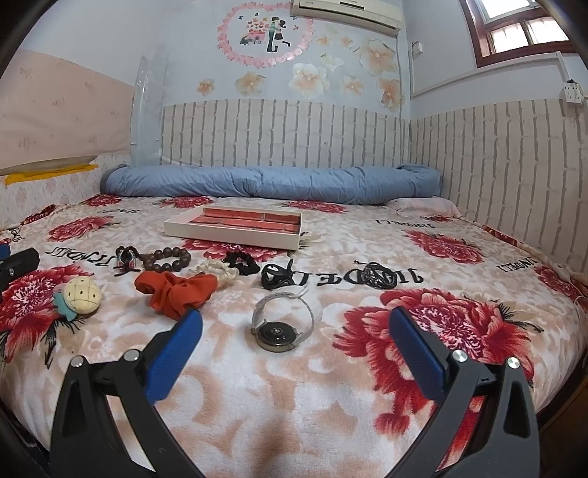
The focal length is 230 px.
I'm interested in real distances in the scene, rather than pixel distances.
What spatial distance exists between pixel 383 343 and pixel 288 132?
145.7 centimetres

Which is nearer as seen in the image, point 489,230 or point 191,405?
point 191,405

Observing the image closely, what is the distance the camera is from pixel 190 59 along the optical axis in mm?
1126

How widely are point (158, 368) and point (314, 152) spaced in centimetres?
154.2

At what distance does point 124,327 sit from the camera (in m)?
0.184

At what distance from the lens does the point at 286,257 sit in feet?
1.468

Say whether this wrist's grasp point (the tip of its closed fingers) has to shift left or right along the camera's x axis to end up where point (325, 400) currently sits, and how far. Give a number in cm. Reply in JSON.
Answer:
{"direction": "right", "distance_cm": 2.2}

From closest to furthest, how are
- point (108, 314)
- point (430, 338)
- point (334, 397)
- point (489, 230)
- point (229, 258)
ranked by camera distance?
point (430, 338)
point (334, 397)
point (108, 314)
point (229, 258)
point (489, 230)

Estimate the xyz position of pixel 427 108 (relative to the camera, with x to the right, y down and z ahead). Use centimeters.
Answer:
(90.8, -90.8, 115.5)

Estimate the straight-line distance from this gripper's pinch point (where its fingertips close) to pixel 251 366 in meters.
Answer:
0.094

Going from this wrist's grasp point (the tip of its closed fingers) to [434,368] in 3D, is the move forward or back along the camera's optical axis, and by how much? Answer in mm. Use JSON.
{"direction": "back", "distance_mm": 67}

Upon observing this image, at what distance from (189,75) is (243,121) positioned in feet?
1.968

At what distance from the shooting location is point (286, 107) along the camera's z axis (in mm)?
1334

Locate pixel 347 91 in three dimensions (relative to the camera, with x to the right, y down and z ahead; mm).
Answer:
(373, -1056, 1310)

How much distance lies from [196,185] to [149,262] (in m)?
0.798

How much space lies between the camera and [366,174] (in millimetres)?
1119

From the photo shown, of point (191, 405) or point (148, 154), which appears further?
point (148, 154)

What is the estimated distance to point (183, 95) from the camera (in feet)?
4.025

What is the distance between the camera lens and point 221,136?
1364 millimetres

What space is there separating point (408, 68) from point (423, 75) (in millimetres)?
215

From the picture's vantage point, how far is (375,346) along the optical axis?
200mm

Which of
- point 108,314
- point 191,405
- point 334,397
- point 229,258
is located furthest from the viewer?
point 229,258

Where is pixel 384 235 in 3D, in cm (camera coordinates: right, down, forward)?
(26.6, -1.8, 63.2)

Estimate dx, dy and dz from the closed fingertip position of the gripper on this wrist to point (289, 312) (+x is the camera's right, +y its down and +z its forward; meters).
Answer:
(-0.007, 0.051, 0.139)

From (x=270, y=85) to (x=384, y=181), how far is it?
0.996 meters

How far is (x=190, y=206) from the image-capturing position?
847mm

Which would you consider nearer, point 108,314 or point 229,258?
point 108,314
